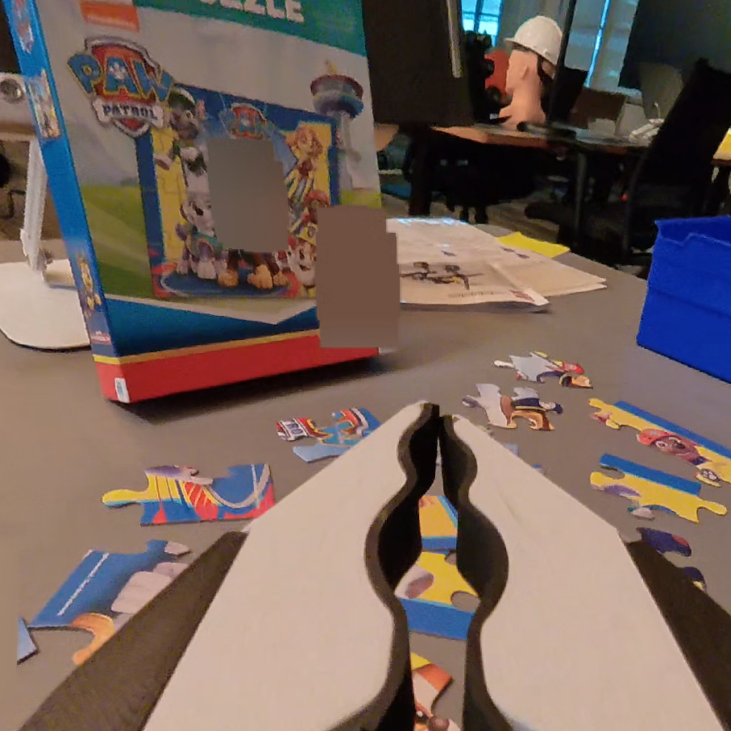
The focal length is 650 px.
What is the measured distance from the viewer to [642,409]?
0.442 m

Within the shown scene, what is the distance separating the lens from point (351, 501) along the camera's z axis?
0.335ft

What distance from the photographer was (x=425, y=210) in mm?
2825

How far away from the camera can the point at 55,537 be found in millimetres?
273

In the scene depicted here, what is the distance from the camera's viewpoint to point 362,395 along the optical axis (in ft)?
1.379

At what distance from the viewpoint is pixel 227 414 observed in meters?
0.382

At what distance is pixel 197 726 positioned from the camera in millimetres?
66

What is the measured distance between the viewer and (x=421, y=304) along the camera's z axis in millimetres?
584
